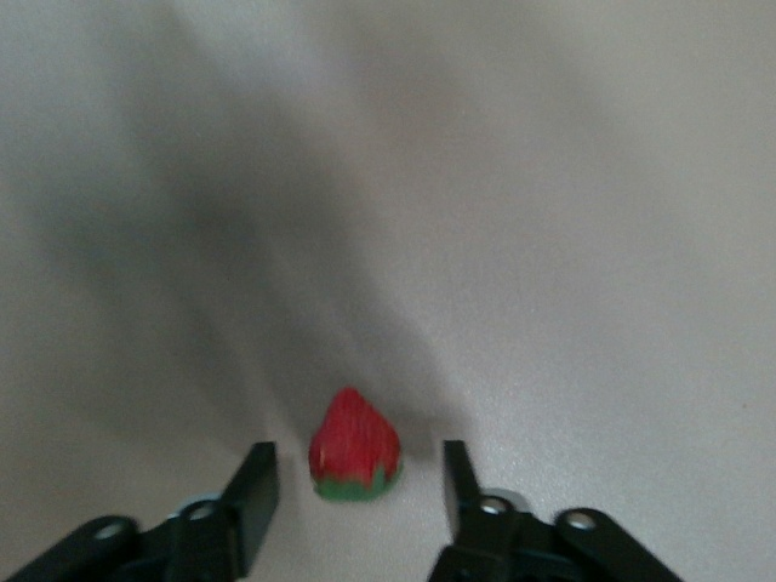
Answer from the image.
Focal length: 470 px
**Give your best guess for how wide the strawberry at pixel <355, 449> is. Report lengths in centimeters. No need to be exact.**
Around 3 cm.

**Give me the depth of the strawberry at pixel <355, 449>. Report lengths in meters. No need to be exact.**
Around 0.15 m.

